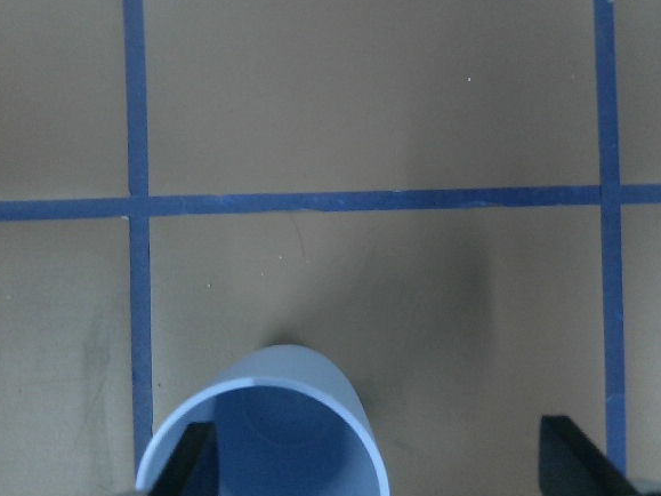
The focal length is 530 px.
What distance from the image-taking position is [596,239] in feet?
0.85

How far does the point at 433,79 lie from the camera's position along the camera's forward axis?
258 millimetres

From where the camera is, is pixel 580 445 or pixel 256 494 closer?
pixel 580 445

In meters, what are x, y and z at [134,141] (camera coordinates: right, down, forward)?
(-0.097, -0.053, 0.262)

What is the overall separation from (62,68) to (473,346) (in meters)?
0.25

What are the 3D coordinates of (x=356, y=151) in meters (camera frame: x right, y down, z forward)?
(0.013, -0.048, 0.260)

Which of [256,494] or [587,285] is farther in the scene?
[587,285]

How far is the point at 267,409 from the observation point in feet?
0.87

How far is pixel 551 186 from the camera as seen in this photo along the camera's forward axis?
0.26 metres

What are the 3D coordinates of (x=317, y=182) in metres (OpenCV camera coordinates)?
(-0.006, -0.033, 0.261)

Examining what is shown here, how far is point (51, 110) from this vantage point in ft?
0.86

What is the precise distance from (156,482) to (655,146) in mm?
265

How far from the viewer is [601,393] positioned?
26.2 centimetres

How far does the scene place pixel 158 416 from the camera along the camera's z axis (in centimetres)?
26.7

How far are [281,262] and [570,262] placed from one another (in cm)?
14.4

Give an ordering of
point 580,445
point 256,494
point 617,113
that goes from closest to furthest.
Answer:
point 580,445 < point 256,494 < point 617,113

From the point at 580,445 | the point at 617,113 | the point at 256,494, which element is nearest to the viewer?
the point at 580,445

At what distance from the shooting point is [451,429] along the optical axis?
26.4 cm

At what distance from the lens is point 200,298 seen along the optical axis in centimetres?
26.4

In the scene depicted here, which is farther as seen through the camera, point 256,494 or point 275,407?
point 275,407

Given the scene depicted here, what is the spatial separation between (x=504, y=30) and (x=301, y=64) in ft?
0.33

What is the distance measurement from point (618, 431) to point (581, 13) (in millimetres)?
209

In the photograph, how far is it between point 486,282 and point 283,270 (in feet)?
0.33
